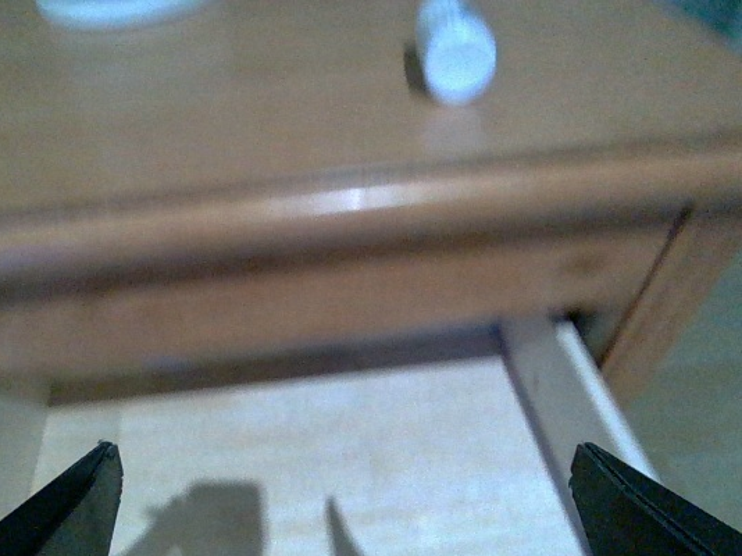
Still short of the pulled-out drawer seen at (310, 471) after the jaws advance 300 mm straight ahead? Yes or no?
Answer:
No.
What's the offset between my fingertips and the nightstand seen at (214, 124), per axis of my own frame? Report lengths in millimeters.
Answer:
Left: 41 mm, up: 34 mm, forward: 155 mm.
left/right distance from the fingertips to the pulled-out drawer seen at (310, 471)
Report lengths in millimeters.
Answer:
Left: 1 mm.
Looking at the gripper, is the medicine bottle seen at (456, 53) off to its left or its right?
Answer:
Right.
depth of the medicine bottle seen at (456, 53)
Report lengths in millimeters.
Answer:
Around 210 mm.
